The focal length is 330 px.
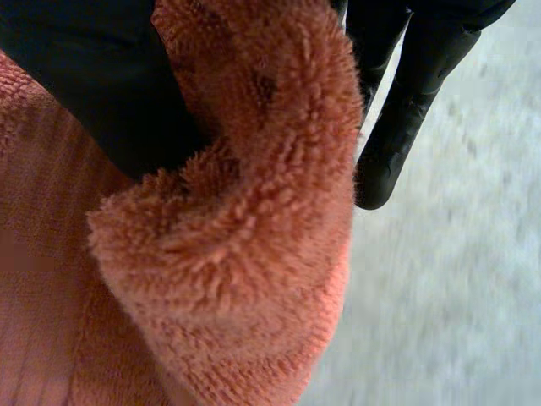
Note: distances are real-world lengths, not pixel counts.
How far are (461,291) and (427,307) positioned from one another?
59 mm

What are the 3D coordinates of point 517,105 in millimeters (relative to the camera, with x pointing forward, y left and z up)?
(602, -457, 173)

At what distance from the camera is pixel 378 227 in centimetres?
49.6

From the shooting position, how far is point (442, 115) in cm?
57.9

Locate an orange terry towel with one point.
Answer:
(237, 253)

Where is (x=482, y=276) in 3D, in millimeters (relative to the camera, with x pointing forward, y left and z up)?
(482, -314, -111)

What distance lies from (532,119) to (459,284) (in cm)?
35.3

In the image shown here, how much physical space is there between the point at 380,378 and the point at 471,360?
128 mm

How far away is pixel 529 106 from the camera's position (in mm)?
603

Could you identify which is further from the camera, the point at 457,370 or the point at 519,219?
the point at 519,219

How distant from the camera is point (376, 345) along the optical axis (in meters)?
0.437

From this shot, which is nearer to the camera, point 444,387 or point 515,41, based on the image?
point 444,387

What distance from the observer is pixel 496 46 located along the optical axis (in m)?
0.650

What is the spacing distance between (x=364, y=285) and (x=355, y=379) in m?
0.120

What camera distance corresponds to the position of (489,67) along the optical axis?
0.629m

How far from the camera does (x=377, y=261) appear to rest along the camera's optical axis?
1.565ft

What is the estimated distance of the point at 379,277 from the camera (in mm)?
469
